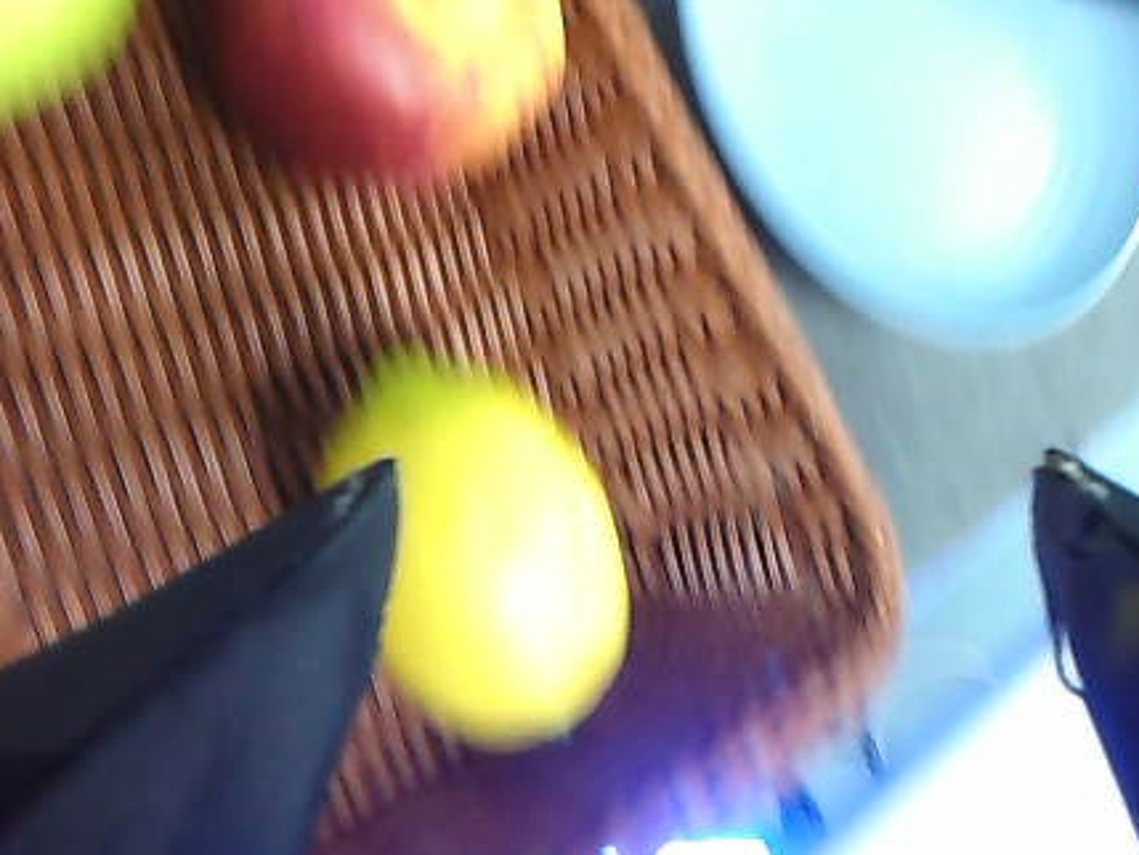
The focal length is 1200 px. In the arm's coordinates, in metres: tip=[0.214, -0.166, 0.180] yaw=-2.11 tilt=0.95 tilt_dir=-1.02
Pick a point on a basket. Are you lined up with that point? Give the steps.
Basket: pixel (120, 317)
Spot straight below the gripper: (299, 659)
Error right in the image ≈ -0.049 m
Error up in the image ≈ 0.066 m
Image right, in the arm's axes = (cos(yaw), sin(yaw)) = (cos(-2.11), sin(-2.11)) = (-0.513, -0.858)
Image up, in the arm's axes = (-sin(yaw), cos(yaw)) = (0.858, -0.513)
Move = error right × image right + error up × image up = -0.049 × (-0.513, -0.858) + 0.066 × (0.858, -0.513) = (0.082, 0.008) m
Target = tip + move = (0.214, -0.166) + (0.082, 0.008) = (0.296, -0.158) m
Distance to move = √(0.082² + 0.008²) = 0.082 m
Lined up (within 0.02 m)? 0.082 ≥ 0.02, so no
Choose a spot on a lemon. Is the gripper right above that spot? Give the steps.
Lemon: pixel (508, 596)
Spot straight below the gripper: (299, 659)
Error right in the image ≈ 0.024 m
Error up in the image ≈ 0.007 m
Image right, in the arm's axes = (cos(yaw), sin(yaw)) = (cos(-2.11), sin(-2.11)) = (-0.513, -0.858)
Image up, in the arm's axes = (-sin(yaw), cos(yaw)) = (0.858, -0.513)
Move = error right × image right + error up × image up = 0.024 × (-0.513, -0.858) + 0.007 × (0.858, -0.513) = (-0.006, -0.024) m
Target = tip + move = (0.214, -0.166) + (-0.006, -0.024) = (0.208, -0.190) m
Distance to move = √((-0.006)² + (-0.024)²) = 0.025 m
Lined up (within 0.02 m)? 0.025 ≥ 0.02, so no
